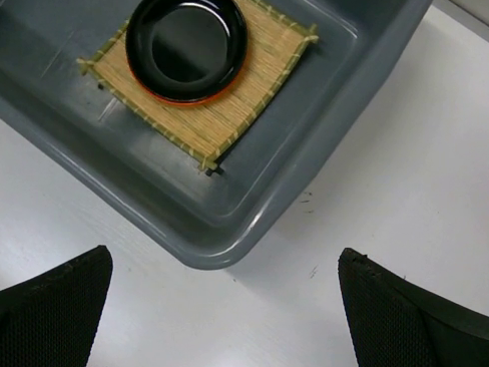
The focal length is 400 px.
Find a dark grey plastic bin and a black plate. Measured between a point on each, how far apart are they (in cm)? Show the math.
Dark grey plastic bin: at (6, 31), depth ≈ 52.6 cm
Black plate: at (186, 34), depth ≈ 49.5 cm
Difference across the image ≈ 24.9 cm
Depth difference = 52.6 − 49.5 = 3.1 cm
Distance = √(difference across the image² + depth difference²) = √(24.9² + 3.1²) = 25.1 cm
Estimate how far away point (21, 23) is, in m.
0.525
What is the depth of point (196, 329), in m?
0.495
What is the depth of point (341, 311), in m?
0.485
